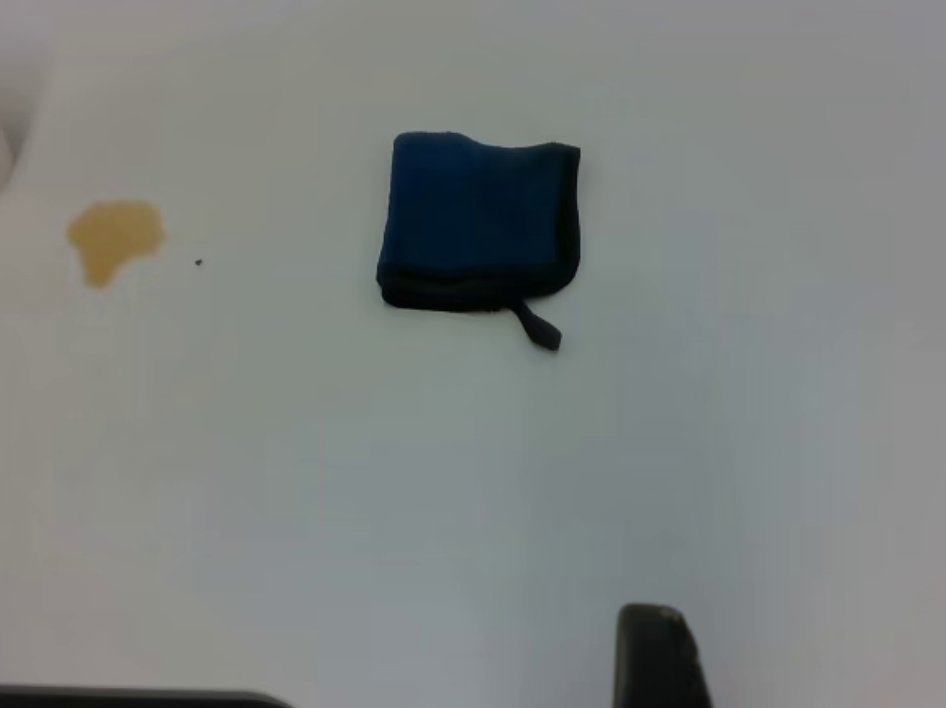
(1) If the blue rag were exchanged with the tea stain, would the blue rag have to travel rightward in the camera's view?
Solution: No
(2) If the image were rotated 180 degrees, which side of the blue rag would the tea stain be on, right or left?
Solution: Right
